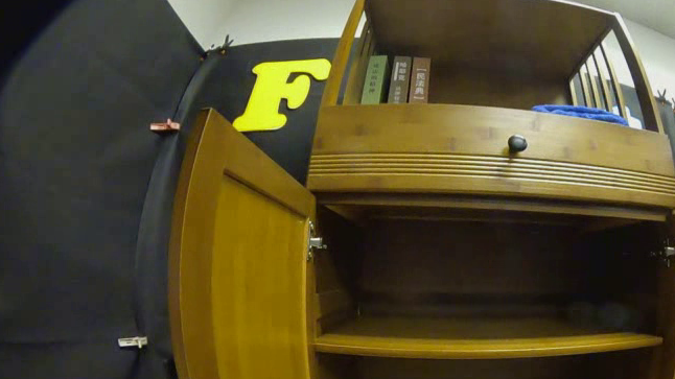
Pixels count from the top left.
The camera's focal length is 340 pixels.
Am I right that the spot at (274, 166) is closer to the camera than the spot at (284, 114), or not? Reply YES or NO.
YES
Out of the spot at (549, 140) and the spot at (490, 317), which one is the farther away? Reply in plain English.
Seen from the camera, of the spot at (549, 140) and the spot at (490, 317) the further one is the spot at (490, 317).
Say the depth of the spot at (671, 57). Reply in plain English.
Looking through the camera, the spot at (671, 57) is about 1287 mm away.
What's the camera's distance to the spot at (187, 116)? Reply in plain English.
The camera is separated from the spot at (187, 116) by 1079 mm.
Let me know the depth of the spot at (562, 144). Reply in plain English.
The camera sees the spot at (562, 144) at a depth of 398 mm.
